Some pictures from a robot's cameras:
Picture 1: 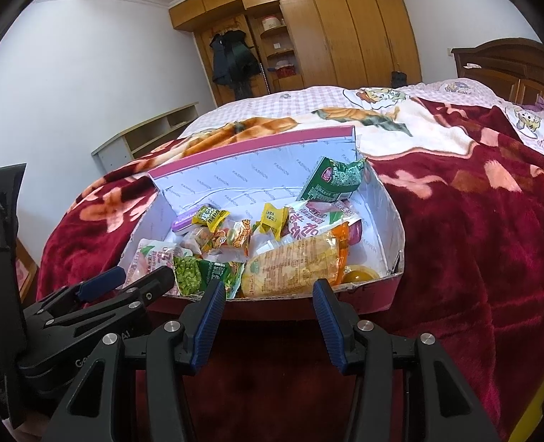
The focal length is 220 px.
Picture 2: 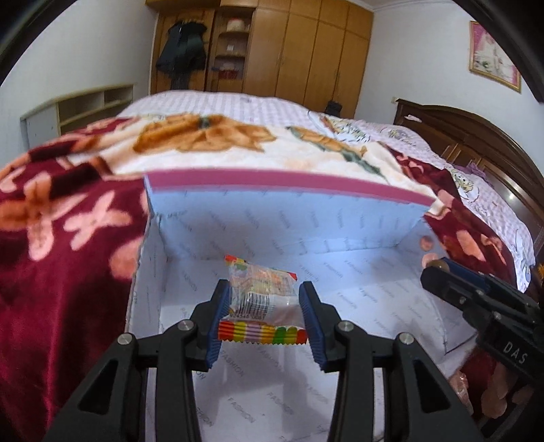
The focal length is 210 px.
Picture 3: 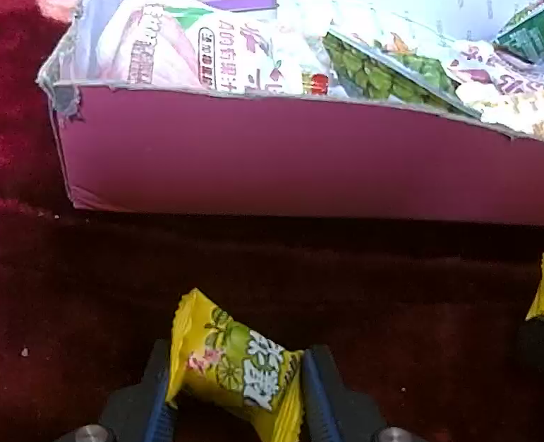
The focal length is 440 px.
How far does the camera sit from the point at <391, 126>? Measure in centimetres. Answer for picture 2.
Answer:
121.9 centimeters
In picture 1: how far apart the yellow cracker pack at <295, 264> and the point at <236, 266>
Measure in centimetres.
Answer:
6.5 centimeters
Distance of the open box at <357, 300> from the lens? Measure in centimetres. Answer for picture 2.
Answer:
17.2 centimeters
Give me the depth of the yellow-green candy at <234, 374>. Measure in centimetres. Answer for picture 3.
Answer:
9.7 centimeters
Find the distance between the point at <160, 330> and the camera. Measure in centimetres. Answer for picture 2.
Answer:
12.8 centimeters
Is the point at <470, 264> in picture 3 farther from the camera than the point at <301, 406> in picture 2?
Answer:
yes
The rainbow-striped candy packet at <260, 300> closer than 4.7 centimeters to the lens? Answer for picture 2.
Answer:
no
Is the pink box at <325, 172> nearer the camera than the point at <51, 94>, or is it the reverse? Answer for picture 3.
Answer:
the point at <51, 94>
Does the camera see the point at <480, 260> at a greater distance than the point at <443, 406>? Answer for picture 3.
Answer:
yes
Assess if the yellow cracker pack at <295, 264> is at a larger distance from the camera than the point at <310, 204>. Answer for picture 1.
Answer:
no
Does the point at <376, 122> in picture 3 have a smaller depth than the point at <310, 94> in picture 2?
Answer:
yes
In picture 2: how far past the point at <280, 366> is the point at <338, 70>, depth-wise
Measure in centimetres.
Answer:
190.4 centimeters
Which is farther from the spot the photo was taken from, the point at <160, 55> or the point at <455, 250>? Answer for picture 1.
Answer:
the point at <160, 55>
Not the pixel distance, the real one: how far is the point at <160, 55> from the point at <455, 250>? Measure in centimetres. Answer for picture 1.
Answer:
299.2 centimeters
